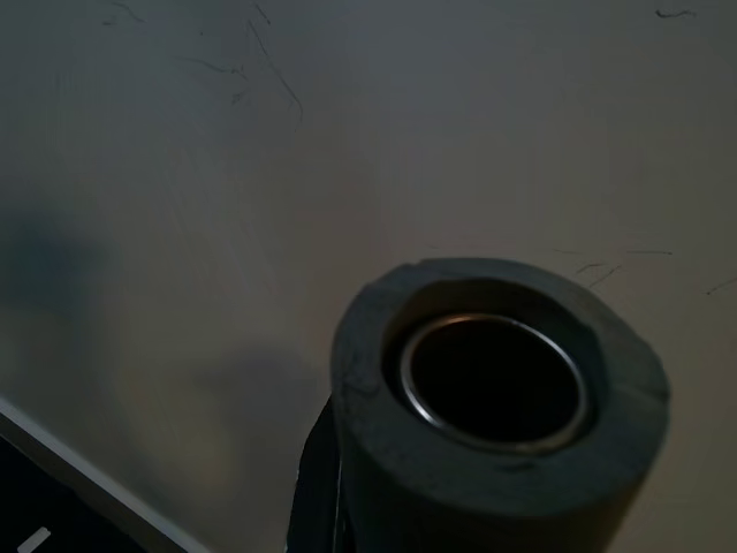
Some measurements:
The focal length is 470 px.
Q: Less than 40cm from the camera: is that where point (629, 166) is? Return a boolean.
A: True
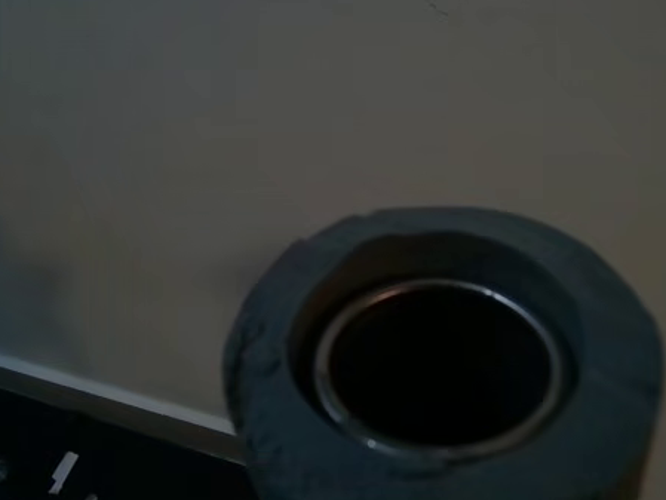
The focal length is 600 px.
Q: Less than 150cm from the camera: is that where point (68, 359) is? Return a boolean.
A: True
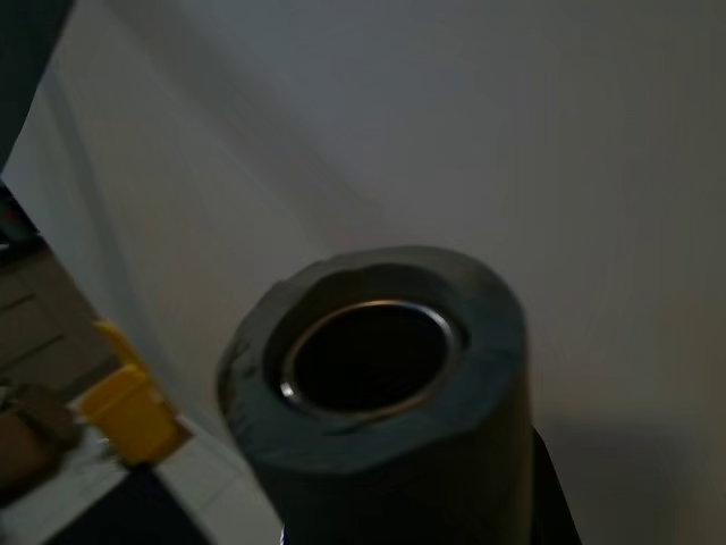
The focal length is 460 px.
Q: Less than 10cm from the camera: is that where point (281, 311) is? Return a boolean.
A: True
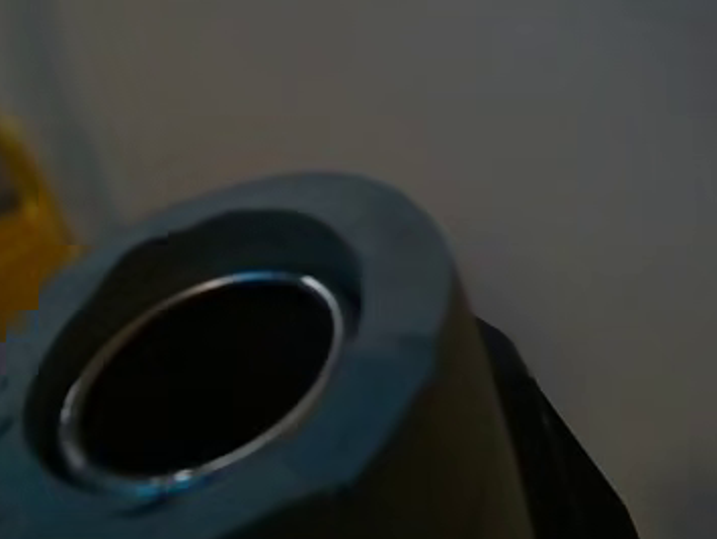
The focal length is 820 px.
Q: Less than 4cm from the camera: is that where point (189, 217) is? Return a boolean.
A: False
